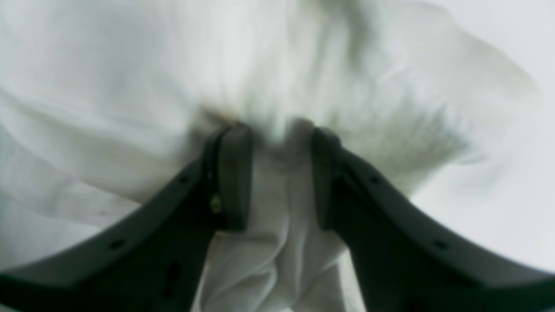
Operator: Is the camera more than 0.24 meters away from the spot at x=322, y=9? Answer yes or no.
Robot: No
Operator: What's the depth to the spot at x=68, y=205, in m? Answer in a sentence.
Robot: The scene depth at the spot at x=68, y=205 is 0.126 meters.
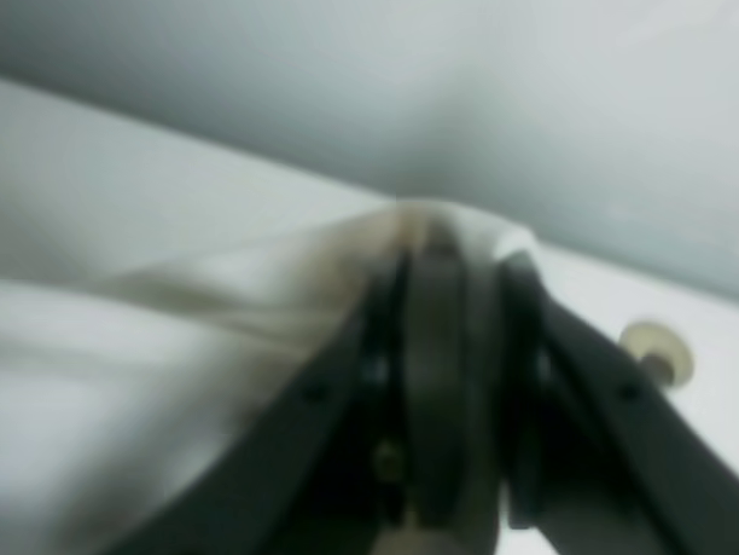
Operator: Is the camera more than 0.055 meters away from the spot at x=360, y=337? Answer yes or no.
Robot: Yes
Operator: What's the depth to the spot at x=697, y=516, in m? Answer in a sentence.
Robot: The scene depth at the spot at x=697, y=516 is 0.057 meters.
